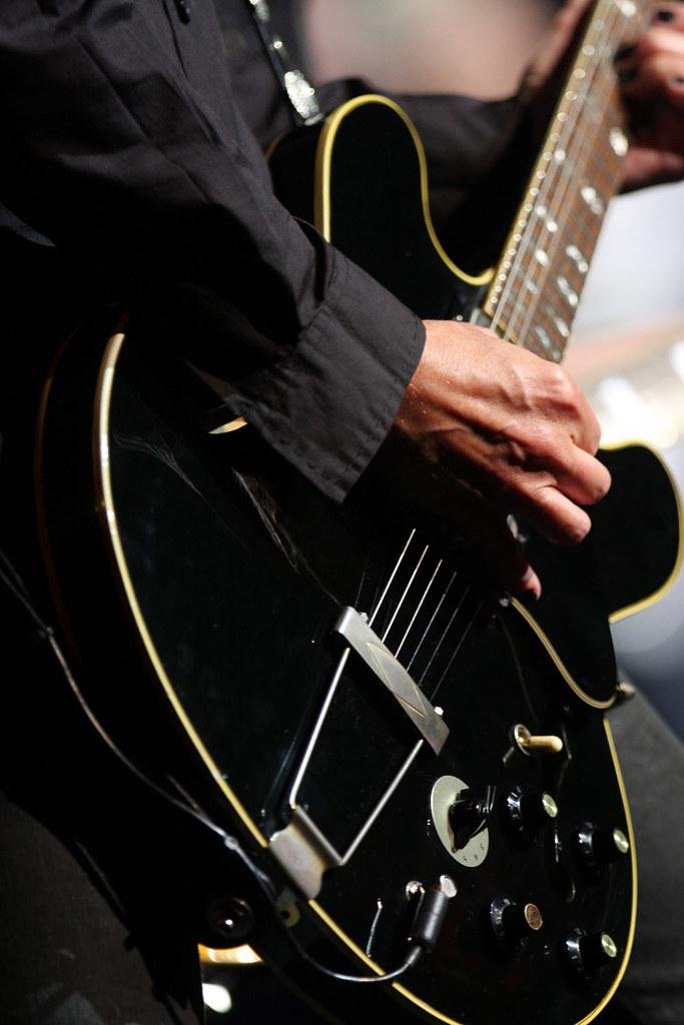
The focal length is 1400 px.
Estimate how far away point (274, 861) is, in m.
0.704
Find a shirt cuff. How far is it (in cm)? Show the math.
Pixel: (335, 380)
Edge pixels: (296, 466), (381, 286)
Size in the image = √((381 - 296)² + (466 - 286)²) = 199 px
Actual size ≈ 11.5 cm
Distance = focal length × actual size / size in the image = 1400 × 11.5 / 199 = 80.9 cm
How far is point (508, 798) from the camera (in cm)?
85.2
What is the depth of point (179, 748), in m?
0.695
